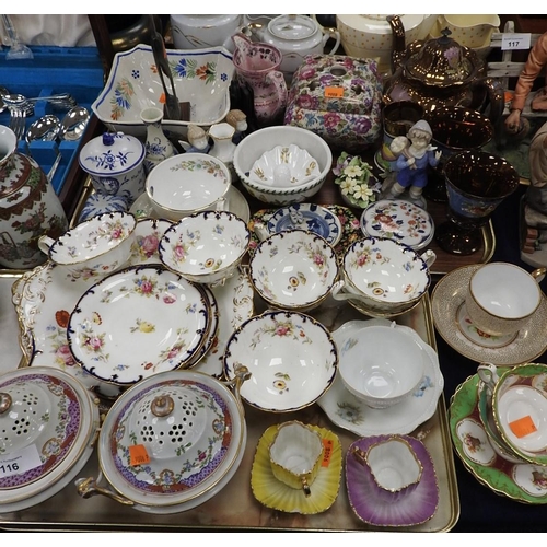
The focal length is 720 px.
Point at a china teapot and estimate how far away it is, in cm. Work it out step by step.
Position in the image: (440, 74)
Edges: (392, 56), (503, 101)
Size in the image = √((503 − 392)² + (101 − 56)²) = 120 px
Physical size ≈ 17.1 cm
Distance from the camera = focal length × physical size ÷ size in the image = 720 × 17.1 ÷ 120 = 102.6 cm
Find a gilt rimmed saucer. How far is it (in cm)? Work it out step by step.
Position in the image: (390, 416)
Edges: (317, 402), (442, 388)
Size in the image = √((442 − 317)² + (402 − 388)²) = 126 px
Physical size ≈ 14.3 cm
Distance from the camera = focal length × physical size ÷ size in the image = 720 × 14.3 ÷ 126 = 81.7 cm
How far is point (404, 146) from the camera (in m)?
0.950
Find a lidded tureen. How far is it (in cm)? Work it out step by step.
Position in the image: (171, 441)
Edges: (83, 496), (247, 375)
Size in the image = √((247 − 83)² + (496 − 375)²) = 204 px
Physical size ≈ 20.3 cm
Distance from the camera = focal length × physical size ÷ size in the image = 720 × 20.3 ÷ 204 = 71.6 cm
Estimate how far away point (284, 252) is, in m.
0.939
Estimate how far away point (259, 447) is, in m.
0.792
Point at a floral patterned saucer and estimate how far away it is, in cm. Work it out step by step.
Position in the image: (138, 324)
Edges: (69, 345), (208, 303)
Size in the image = √((208 − 69)² + (345 − 303)²) = 145 px
Physical size ≈ 17.3 cm
Distance from the camera = focal length × physical size ÷ size in the image = 720 × 17.3 ÷ 145 = 85.9 cm
